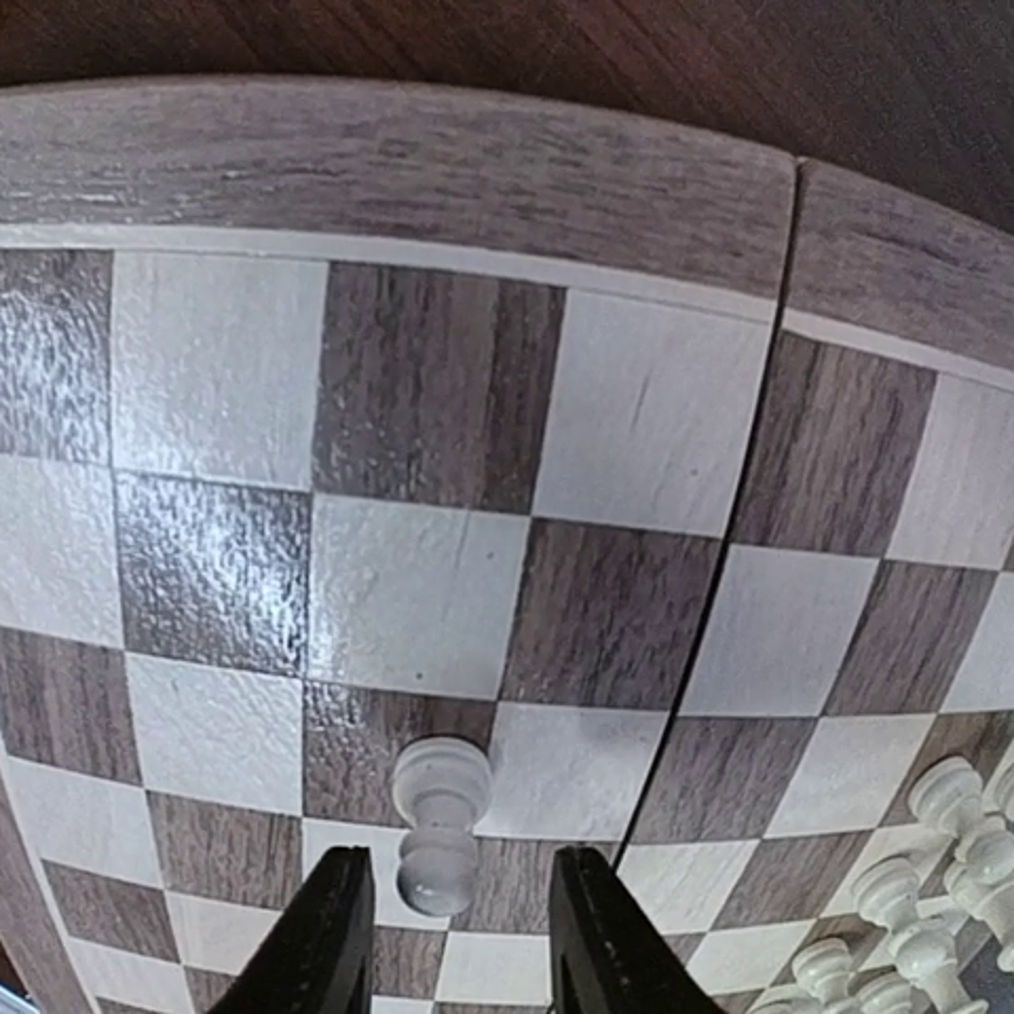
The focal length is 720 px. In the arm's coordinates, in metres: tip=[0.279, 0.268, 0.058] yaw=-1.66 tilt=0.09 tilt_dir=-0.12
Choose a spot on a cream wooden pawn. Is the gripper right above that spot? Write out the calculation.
Cream wooden pawn: at (440, 820)
Where the gripper would land: (461, 885)
Error right in the image ≈ -0.003 m
Error up in the image ≈ 0.008 m
Image right, in the arm's axes = (cos(yaw), sin(yaw)) = (cos(-1.66), sin(-1.66)) = (-0.089, -0.996)
Image up, in the arm's axes = (-sin(yaw), cos(yaw)) = (0.996, -0.089)
Move = error right × image right + error up × image up = -0.003 × (-0.089, -0.996) + 0.008 × (0.996, -0.089) = (0.008, 0.002) m
New position = tip + move = (0.279, 0.268) + (0.008, 0.002) = (0.287, 0.270) m
Length of the move = √(0.008² + 0.002²) = 0.008 m
Lined up (within 0.02 m)? 0.008 < 0.02, so yes
